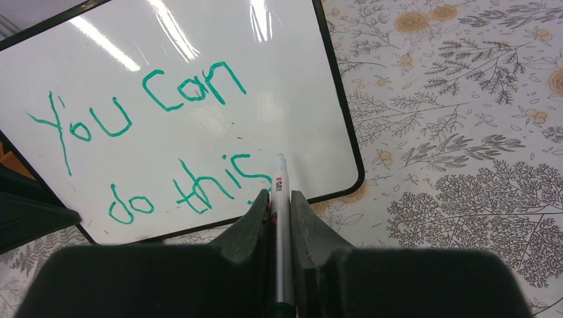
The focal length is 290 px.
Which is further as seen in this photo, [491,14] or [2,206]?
[491,14]

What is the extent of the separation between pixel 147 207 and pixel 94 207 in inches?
2.23

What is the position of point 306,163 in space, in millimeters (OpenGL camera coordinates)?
(21, -4, -249)

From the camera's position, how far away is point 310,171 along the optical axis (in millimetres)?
253

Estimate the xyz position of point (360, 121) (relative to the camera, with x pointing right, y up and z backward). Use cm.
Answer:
(8.9, 4.2, -32.4)

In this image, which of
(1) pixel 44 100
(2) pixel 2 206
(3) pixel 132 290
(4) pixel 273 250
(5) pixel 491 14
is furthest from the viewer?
(5) pixel 491 14

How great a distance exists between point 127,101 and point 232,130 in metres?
0.09

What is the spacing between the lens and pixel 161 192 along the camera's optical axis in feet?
0.90

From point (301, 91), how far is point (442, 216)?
6.67 inches

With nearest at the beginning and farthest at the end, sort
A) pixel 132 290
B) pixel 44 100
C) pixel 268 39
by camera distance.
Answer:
pixel 132 290
pixel 268 39
pixel 44 100

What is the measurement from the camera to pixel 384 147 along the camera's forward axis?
0.988 feet

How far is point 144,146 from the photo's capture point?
25.2 cm

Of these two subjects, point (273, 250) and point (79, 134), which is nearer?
point (273, 250)

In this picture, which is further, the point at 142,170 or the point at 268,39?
the point at 142,170

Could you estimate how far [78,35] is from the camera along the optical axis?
212 mm

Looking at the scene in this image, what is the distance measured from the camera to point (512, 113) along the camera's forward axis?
0.28 m

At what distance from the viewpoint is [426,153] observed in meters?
0.29

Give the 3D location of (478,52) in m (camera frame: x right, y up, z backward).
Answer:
(0.222, 0.121, -0.321)

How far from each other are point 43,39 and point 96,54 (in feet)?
0.13

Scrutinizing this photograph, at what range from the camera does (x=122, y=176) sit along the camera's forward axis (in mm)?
269

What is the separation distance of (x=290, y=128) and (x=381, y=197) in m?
0.12

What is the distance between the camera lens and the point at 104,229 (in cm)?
30.2
